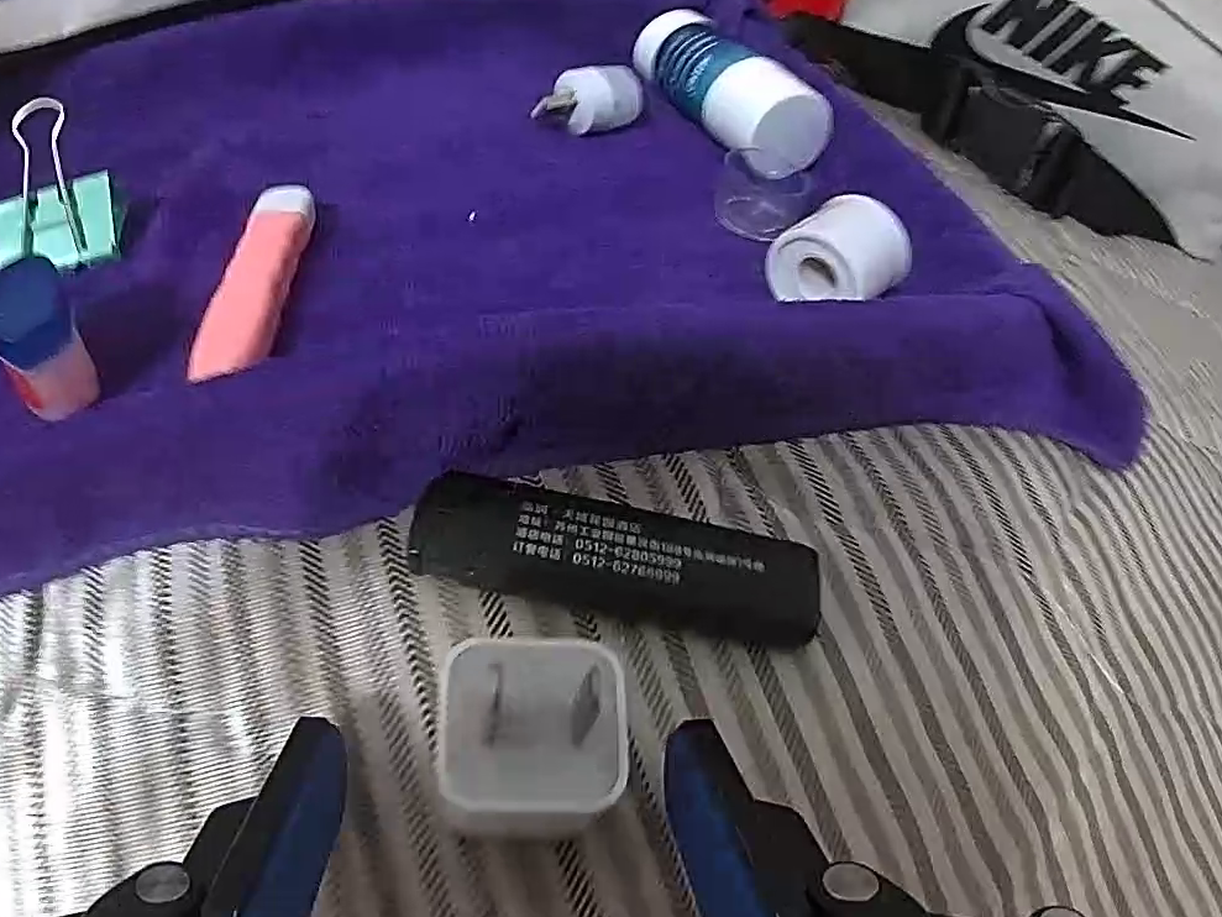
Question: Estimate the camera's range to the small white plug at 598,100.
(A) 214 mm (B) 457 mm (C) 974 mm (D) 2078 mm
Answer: A

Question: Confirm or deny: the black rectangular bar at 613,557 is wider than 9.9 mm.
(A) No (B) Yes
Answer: B

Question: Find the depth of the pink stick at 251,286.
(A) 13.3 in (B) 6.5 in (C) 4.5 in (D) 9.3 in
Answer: B

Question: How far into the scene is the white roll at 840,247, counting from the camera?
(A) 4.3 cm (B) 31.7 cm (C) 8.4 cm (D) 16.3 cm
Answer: D

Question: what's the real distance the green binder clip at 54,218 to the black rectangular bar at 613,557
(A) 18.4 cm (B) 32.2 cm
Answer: A

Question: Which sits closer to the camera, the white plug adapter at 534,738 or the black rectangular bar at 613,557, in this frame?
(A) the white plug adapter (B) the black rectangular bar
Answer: A

